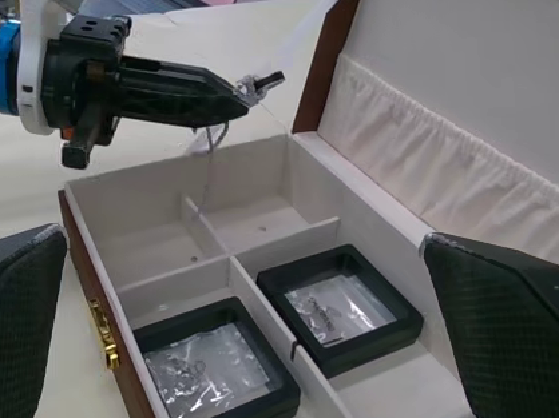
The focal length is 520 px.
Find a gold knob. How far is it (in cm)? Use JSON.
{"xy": [104, 331], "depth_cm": 24.1}
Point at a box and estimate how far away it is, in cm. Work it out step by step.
Location: (343, 309)
Edges: (306, 257), (380, 355)
Apparent size = sqrt((380 - 306)**2 + (355 - 257)**2) = 123 px
Actual size ~ 7.0 cm
Depth = focal length * actual size / apparent size = 520 * 7.0 / 123 = 29.6 cm
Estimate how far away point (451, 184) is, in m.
0.28
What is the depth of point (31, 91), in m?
0.27
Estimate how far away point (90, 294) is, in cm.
28.8
